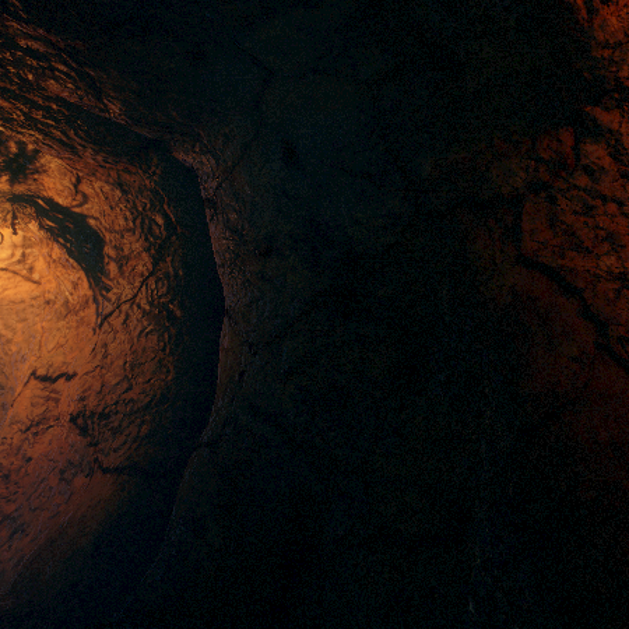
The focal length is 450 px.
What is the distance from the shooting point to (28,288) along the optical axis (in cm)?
751

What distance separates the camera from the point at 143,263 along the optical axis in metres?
5.95

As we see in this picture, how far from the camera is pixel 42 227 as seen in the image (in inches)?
273

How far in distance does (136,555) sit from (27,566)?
104 centimetres

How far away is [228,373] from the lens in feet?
15.9

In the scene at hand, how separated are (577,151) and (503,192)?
57 cm

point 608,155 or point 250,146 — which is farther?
point 250,146

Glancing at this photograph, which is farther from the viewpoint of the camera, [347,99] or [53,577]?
[53,577]

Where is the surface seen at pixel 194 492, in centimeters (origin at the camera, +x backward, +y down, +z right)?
(-424, 153, -101)

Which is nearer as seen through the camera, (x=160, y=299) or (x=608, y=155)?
(x=608, y=155)

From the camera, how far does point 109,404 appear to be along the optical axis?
563cm

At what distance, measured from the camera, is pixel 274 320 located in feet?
14.9

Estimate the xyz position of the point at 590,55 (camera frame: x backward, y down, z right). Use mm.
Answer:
(-2674, -1757, 1868)

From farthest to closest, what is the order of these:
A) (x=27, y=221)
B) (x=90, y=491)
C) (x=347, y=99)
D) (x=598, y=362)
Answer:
1. (x=27, y=221)
2. (x=90, y=491)
3. (x=347, y=99)
4. (x=598, y=362)

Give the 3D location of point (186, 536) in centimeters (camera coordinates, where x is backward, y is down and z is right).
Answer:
(-397, 176, -100)

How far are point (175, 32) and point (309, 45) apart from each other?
4.05 ft

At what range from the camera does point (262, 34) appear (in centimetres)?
403

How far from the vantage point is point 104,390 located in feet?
18.9

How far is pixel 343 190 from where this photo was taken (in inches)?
174

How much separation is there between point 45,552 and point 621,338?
17.3ft

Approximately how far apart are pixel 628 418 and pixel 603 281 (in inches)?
34.7

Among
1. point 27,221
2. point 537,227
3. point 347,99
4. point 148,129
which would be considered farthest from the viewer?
point 27,221

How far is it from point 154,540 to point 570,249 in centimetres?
452
